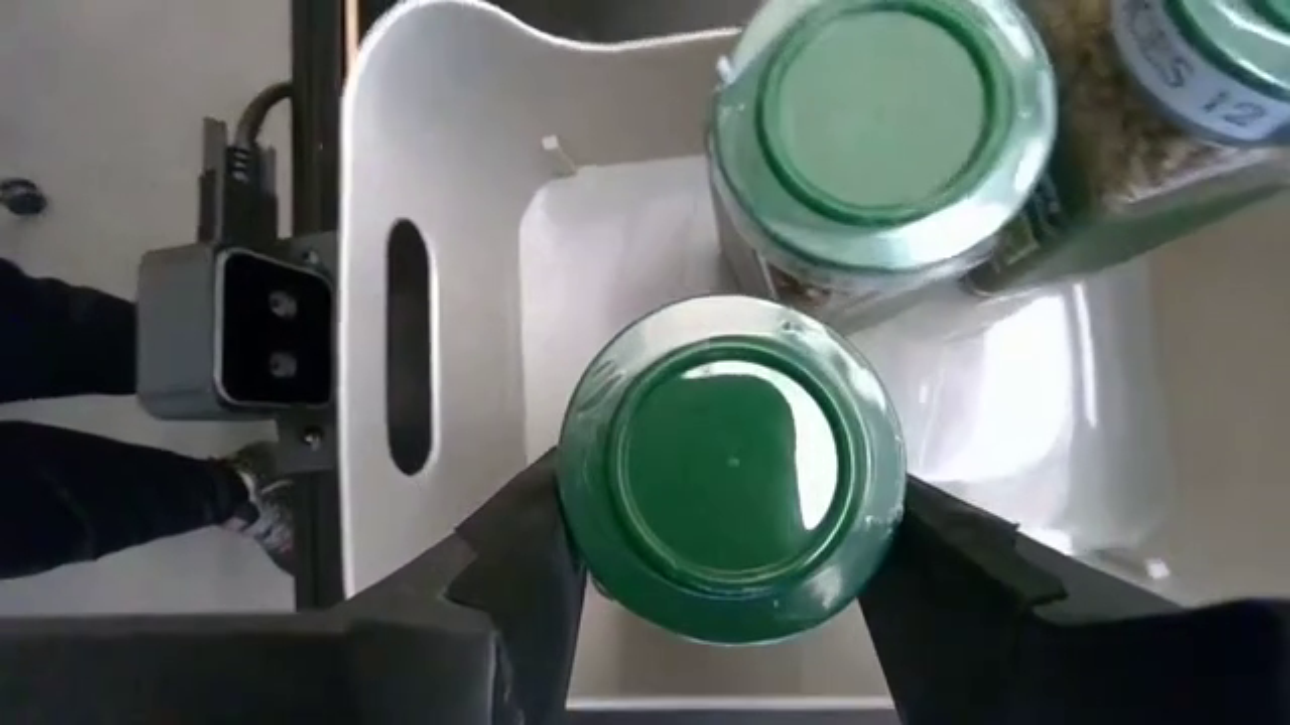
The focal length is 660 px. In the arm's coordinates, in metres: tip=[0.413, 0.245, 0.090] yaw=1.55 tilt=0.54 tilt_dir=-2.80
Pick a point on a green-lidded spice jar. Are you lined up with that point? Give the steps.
Green-lidded spice jar: at (730, 468)
Spot straight below the gripper: (717, 477)
Offset right in the image ≈ 0.004 m
Offset up in the image ≈ 0.001 m
Image right, in the arm's axes = (cos(yaw), sin(yaw)) = (cos(1.55), sin(1.55)) = (0.021, 1.000)
Image up, in the arm's axes = (-sin(yaw), cos(yaw)) = (-1.000, 0.021)
Move = offset right × image right + offset up × image up = 0.004 × (0.021, 1.000) + 0.001 × (-1.000, 0.021) = (-0.001, 0.004) m
New position = tip + move = (0.413, 0.245) + (-0.001, 0.004) = (0.412, 0.249) m
Distance to move = √((-0.001)² + 0.004²) = 0.004 m
Lined up (within 0.02 m)? 0.004 < 0.02, so yes
